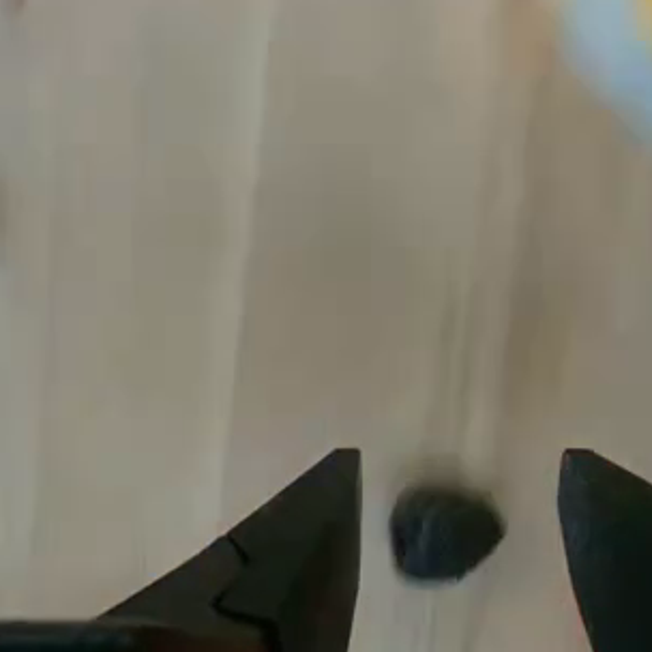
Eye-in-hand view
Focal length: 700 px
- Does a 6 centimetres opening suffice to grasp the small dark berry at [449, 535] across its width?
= Yes
